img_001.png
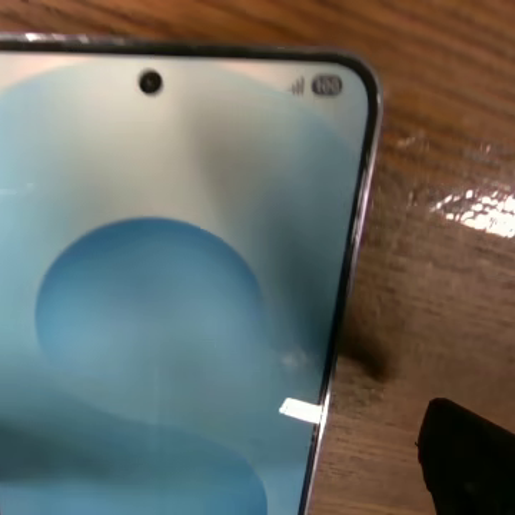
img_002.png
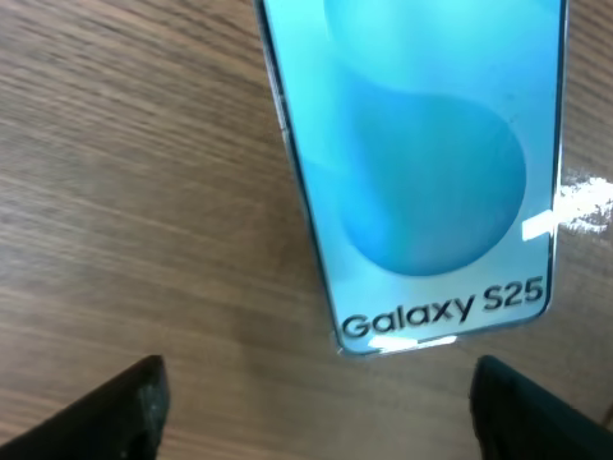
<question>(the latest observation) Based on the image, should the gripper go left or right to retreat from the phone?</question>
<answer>left</answer>
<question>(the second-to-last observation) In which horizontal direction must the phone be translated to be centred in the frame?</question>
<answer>right</answer>
